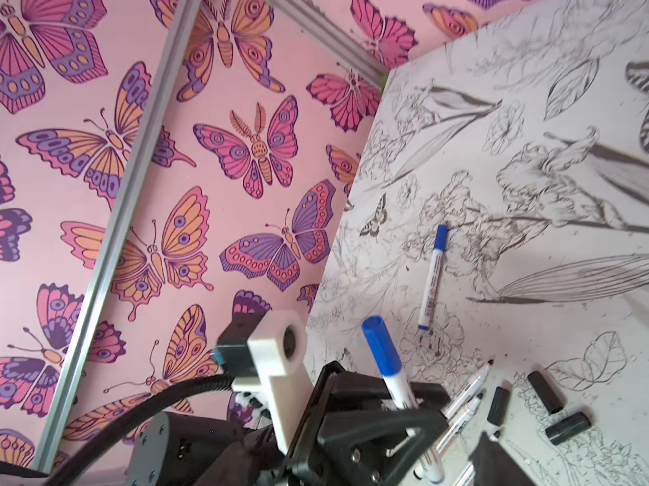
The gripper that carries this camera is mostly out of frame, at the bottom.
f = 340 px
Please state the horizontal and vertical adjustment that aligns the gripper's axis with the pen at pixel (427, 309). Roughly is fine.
To center the pen at pixel (427, 309) on the tool axis, the gripper moves 9 cm to the right and 16 cm down.
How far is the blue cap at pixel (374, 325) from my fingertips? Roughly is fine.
Around 10 cm to the blue cap at pixel (374, 325).
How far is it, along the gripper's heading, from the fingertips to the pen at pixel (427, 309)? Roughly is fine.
Around 31 cm forward.
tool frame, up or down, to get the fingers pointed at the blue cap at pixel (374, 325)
In the gripper's frame, pointing straight at the blue cap at pixel (374, 325) requires the gripper to move down.
